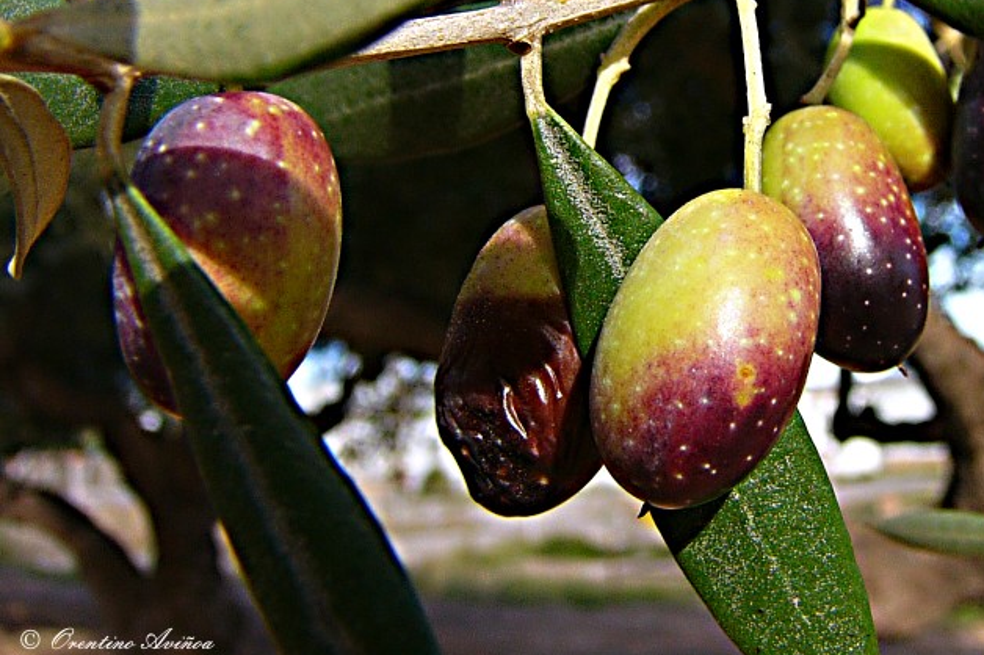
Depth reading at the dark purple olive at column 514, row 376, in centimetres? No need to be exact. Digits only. 15
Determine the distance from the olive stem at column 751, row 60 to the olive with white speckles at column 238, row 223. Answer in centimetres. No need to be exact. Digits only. 4
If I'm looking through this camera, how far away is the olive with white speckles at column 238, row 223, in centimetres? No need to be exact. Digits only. 13
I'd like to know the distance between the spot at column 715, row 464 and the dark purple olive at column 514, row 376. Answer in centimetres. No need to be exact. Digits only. 2
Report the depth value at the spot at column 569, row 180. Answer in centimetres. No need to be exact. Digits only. 15
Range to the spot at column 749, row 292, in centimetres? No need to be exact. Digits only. 13
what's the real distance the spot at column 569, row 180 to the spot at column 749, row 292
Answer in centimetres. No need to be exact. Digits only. 2
